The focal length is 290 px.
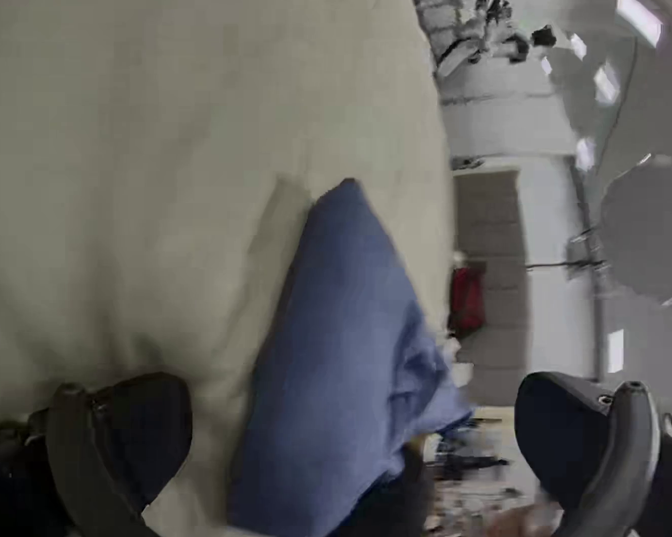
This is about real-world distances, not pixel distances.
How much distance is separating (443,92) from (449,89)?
9.8 cm

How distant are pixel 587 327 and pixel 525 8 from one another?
22.440ft

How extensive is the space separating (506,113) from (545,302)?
15.480 ft

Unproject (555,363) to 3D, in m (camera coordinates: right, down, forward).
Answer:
(4.691, 2.232, 4.866)

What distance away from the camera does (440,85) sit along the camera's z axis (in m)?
3.129

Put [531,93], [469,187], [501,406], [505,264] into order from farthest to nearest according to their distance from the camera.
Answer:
[531,93], [469,187], [505,264], [501,406]

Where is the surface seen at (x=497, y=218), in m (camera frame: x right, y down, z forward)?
(0.763, -0.224, 1.195)

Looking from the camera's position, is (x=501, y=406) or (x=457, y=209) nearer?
(x=501, y=406)

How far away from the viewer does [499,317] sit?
1039mm

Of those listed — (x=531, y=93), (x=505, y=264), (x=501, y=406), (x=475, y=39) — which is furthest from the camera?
(x=531, y=93)

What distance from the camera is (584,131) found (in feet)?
19.339

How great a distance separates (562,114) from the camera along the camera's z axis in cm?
227.1

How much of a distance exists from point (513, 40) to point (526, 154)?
119.3cm

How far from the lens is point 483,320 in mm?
1040

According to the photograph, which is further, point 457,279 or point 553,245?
point 553,245

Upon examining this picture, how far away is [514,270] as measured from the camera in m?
1.078

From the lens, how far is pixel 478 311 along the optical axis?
102.8 cm

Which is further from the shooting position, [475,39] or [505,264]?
[475,39]

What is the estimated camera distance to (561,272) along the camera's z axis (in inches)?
210.67

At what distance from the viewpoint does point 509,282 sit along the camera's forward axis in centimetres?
107.0

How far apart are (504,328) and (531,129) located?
2651 mm

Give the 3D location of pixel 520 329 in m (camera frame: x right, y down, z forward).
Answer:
(0.733, 0.265, 0.988)

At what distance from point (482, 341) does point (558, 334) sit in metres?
5.986
